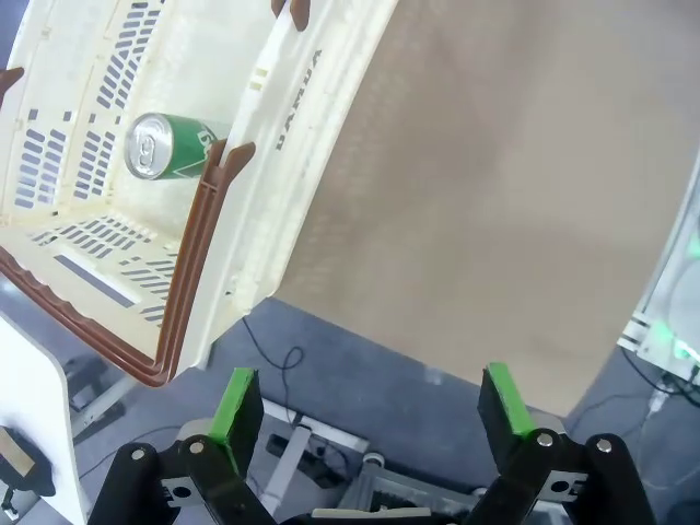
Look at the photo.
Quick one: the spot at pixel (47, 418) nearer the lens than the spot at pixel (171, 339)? nope
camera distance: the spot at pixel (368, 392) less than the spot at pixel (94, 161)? nope
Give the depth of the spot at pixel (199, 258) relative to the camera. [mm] 199 millimetres
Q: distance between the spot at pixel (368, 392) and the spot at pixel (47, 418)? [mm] 1077 millimetres
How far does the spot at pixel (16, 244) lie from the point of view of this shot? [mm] 253 millimetres
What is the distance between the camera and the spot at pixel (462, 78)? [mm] 331 millimetres
